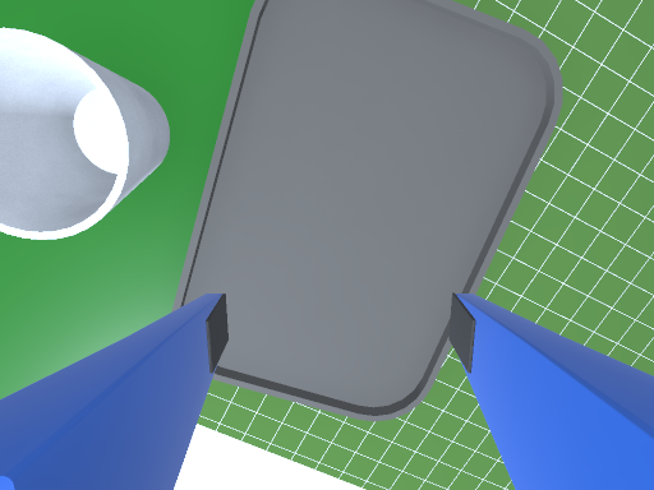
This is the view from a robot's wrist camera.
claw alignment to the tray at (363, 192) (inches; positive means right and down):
(0.6, -0.9)
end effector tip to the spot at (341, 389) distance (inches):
6.0
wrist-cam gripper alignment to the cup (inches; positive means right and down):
(-5.2, -2.0)
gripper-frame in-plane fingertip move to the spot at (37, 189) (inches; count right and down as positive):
(-4.9, -1.2)
